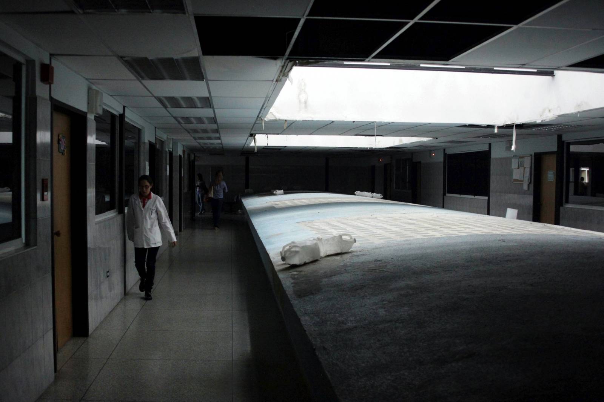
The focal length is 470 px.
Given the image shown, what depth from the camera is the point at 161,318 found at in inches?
186

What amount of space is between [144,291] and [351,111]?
4.24 m

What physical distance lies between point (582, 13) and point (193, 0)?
2.22 meters

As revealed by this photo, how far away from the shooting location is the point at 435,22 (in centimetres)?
292

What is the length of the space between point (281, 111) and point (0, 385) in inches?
223

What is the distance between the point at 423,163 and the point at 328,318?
50.4 feet

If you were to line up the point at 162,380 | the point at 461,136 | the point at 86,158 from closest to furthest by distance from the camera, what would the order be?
the point at 162,380, the point at 86,158, the point at 461,136

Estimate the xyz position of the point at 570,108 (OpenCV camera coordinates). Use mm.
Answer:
(3588, -1231, 6250)

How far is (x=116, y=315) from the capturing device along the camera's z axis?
16.1 ft

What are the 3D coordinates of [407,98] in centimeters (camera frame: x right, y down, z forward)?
(175, -170, 778)

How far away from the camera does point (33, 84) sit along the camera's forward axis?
9.82ft

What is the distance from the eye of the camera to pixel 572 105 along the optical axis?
625 cm

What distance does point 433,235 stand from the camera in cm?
382

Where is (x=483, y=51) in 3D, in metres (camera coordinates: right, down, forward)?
(1.35, -1.11, 3.49)

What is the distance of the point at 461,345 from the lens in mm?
1507

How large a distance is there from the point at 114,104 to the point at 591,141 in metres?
8.64

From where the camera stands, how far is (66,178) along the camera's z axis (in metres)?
3.98

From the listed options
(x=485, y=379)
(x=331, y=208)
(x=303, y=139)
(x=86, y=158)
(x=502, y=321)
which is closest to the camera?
(x=485, y=379)

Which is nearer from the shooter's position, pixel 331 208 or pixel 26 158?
pixel 26 158

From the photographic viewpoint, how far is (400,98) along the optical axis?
7.73 m

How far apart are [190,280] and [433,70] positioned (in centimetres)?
415

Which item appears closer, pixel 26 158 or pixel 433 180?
pixel 26 158

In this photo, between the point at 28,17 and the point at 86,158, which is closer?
the point at 28,17
